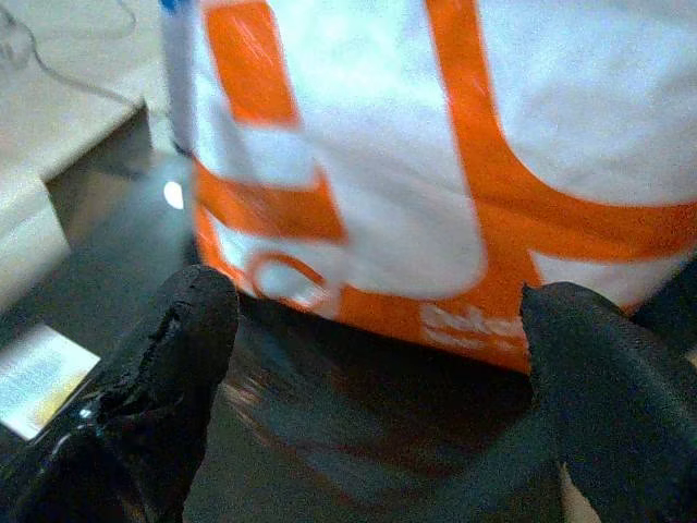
> Report the depth value at the white tag located at 44,375. No need to be exact. Use a full sentence.
The range from the camera to the white tag located at 44,375 is 24 centimetres.
> What's the range from the camera to the surface at 272,111? No need to be exact. Use a full sentence.
Measured from the camera, the surface at 272,111 is 20 centimetres away.
> How much distance separates the camera from the surface at 595,493? No need to be exact. Use a full sentence.
The distance from the camera to the surface at 595,493 comes out to 7 centimetres.
